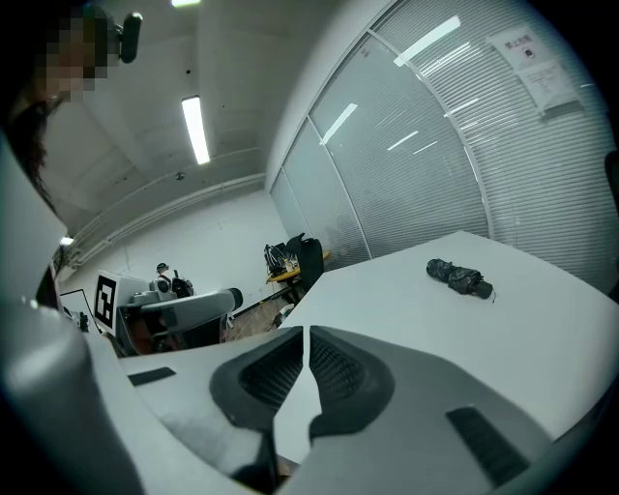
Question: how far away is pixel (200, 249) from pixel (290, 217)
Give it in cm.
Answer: 190.9 centimeters

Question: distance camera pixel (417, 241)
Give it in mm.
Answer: 992 millimeters

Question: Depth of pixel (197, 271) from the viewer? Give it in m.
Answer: 2.434 meters

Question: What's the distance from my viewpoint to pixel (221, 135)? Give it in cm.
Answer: 198.0 centimeters

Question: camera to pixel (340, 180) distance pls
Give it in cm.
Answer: 137.5 centimeters

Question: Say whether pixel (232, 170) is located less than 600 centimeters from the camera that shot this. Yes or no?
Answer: yes

